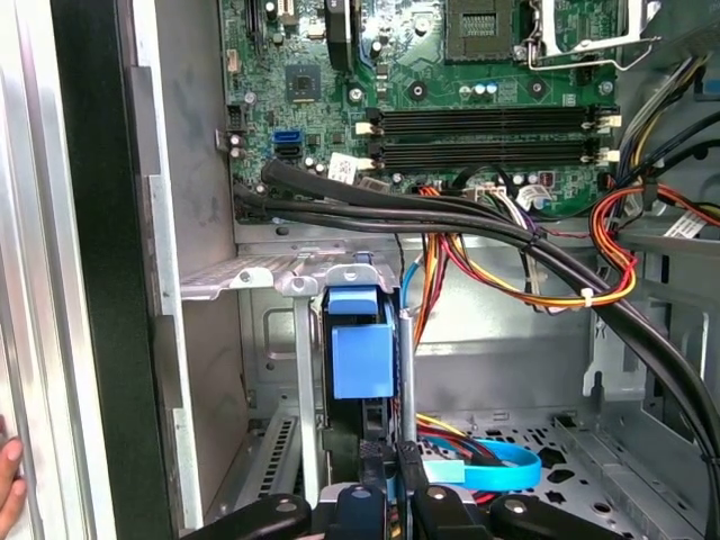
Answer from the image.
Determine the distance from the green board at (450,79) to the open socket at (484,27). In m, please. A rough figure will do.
~0.04 m
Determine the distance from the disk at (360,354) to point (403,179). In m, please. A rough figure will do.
~0.15 m
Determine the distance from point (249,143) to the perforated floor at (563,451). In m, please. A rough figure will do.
~0.28 m
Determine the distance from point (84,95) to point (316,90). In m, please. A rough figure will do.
~0.17 m
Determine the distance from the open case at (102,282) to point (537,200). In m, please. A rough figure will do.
~0.24 m
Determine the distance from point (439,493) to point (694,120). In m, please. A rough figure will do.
~0.31 m
